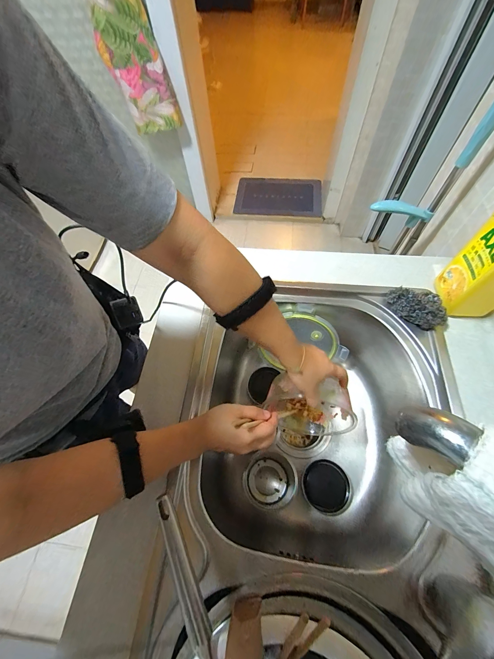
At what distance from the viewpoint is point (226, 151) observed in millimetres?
1965

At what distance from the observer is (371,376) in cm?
58.3

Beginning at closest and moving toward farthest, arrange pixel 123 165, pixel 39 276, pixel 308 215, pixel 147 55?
pixel 123 165 < pixel 39 276 < pixel 147 55 < pixel 308 215

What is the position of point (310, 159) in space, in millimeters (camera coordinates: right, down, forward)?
(470, -1256, 1960)

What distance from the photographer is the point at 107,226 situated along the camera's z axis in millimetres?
217

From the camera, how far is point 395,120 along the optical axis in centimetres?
114.3

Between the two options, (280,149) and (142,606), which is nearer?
(142,606)

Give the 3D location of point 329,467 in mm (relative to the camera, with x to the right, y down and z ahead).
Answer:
(164, 275, 525)

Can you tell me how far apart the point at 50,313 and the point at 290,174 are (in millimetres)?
2184

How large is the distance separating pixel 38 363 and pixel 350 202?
167.3 cm

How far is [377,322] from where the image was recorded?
1.617 ft

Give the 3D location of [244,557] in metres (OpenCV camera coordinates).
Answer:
(-0.004, 0.289, 0.335)

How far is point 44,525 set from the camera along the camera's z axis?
237 millimetres

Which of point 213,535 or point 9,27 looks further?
point 213,535

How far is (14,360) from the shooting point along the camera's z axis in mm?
232

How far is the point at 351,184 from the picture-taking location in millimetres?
1469

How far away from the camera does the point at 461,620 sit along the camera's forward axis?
0.788 ft

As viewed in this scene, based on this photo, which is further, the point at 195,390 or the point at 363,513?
the point at 363,513

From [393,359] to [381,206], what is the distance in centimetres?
34.6

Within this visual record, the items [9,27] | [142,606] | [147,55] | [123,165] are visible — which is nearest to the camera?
[9,27]

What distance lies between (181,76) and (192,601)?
1576mm

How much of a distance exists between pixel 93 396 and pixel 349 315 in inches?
19.05

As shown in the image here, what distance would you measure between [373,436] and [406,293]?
1.001 ft
